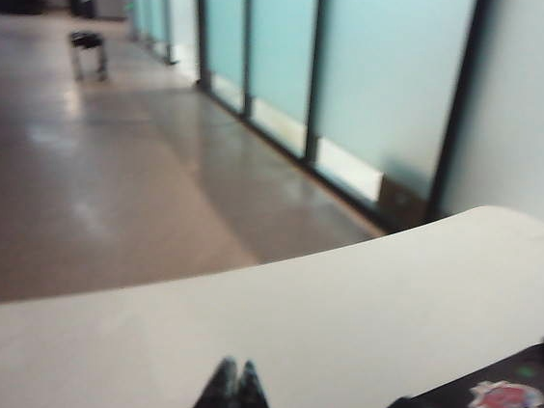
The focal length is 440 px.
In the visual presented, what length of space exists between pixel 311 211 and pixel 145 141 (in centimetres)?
144.1

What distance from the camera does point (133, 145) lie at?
3.013 m

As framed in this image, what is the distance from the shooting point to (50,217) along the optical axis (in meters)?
2.049

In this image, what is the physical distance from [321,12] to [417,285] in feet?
7.434

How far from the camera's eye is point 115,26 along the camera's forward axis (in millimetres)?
7076

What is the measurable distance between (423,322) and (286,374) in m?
0.142

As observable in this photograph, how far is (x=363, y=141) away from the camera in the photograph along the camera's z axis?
2.254 metres

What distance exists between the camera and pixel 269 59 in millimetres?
3109

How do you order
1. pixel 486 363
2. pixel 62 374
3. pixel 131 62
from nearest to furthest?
pixel 62 374
pixel 486 363
pixel 131 62

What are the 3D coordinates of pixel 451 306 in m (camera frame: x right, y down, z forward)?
(0.171, 0.097, 0.416)

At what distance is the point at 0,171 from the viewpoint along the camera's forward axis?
8.116 ft

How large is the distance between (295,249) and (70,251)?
3.060 feet

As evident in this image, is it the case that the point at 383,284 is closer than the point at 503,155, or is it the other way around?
the point at 383,284

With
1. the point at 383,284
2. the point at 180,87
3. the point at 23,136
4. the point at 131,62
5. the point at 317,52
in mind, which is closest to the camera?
the point at 383,284

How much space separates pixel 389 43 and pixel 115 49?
5.186m

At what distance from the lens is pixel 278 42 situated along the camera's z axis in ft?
9.649

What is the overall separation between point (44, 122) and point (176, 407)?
349.9cm

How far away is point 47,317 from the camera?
14.41 inches

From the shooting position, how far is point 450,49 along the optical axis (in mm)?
1652

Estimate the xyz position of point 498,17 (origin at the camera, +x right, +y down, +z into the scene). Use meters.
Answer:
(0.740, -0.609, 1.426)

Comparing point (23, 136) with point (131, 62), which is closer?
point (23, 136)

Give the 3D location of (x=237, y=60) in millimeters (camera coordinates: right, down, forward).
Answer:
(-285, -1200, 3664)

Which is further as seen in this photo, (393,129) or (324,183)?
(324,183)
